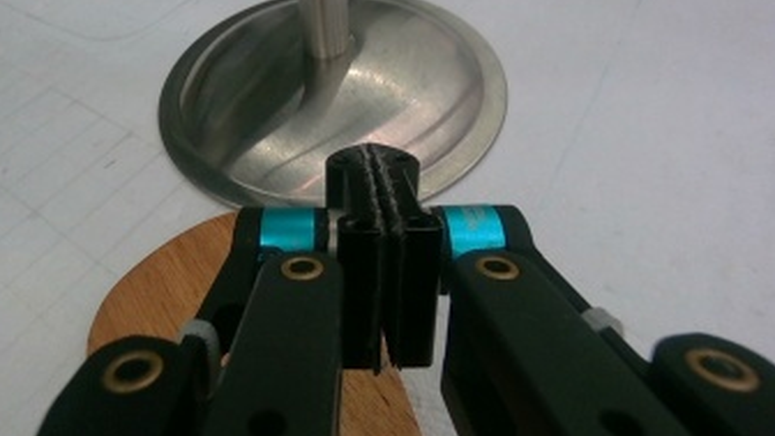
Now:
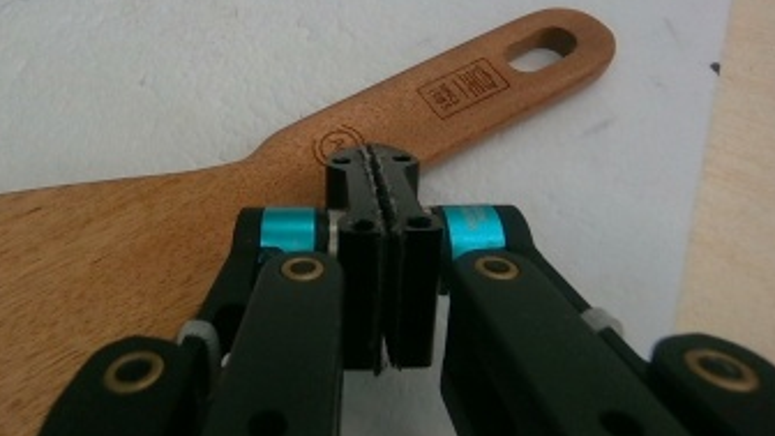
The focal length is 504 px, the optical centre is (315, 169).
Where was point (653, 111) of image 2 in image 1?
out of view
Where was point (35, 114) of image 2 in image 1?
out of view
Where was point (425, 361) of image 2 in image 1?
on the gripper
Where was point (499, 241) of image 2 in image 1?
on the gripper
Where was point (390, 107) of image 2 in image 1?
out of view
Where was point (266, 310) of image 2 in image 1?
on the gripper
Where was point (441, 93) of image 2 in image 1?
out of view
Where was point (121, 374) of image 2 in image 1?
on the gripper
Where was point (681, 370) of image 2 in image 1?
on the gripper
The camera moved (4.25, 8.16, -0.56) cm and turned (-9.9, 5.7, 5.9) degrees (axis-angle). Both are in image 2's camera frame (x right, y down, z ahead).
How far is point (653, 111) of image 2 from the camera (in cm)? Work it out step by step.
Same point in image 1: out of view, so can't triangulate
Depth ≈ 12.3 cm
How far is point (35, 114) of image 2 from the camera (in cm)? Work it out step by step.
Same point in image 1: out of view, so can't triangulate
Depth ≈ 13.5 cm
